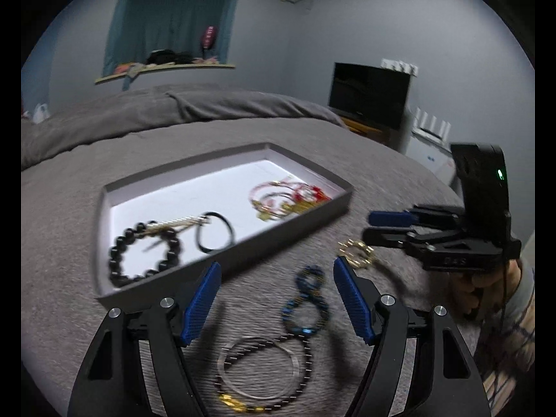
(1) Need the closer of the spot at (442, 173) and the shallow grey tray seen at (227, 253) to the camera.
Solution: The shallow grey tray seen at (227, 253).
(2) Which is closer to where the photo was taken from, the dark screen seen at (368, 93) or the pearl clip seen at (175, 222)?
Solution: The pearl clip.
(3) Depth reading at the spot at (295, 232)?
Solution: 19.1cm.
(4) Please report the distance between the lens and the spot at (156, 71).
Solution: 138.9cm.
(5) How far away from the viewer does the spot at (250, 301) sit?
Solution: 14.0cm.
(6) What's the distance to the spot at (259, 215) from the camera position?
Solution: 22.8cm.
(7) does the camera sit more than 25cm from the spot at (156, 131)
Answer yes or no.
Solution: Yes.
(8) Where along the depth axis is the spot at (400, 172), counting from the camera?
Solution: 41.0cm.
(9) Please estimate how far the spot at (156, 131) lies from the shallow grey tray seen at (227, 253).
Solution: 57.8cm.
